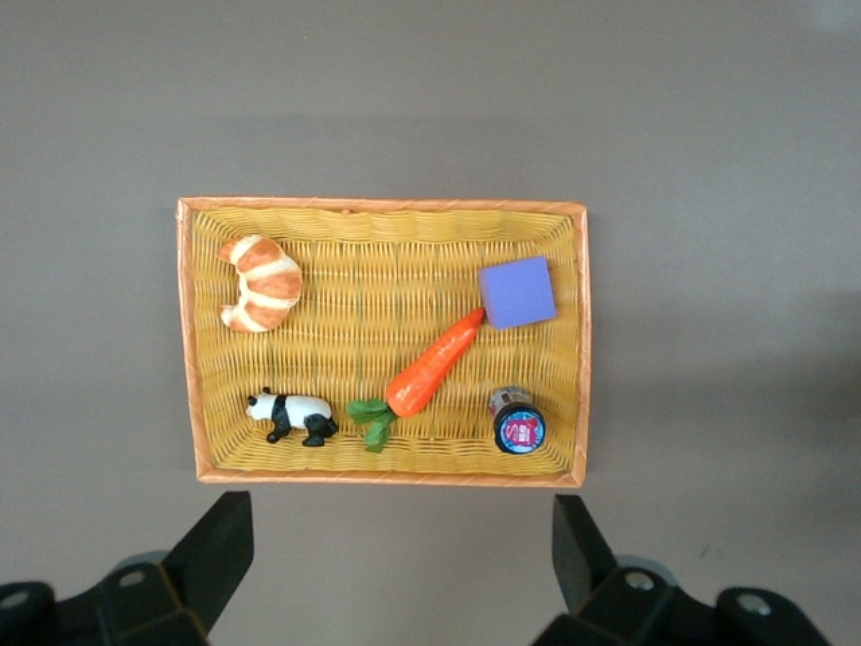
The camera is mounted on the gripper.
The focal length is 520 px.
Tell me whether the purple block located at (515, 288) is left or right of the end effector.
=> Right
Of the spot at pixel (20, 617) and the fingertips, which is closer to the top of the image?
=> The fingertips
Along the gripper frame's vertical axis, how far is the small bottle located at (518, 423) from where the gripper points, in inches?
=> 2.2 inches down
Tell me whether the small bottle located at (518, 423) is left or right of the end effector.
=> Right
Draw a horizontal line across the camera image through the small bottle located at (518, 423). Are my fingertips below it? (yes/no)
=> Yes
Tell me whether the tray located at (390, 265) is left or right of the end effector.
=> Left
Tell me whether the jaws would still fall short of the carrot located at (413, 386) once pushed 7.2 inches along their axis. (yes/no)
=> Yes
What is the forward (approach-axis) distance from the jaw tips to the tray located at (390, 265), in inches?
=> Approximately 16.0 inches
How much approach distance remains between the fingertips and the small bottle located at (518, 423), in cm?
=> Approximately 32.4 centimeters
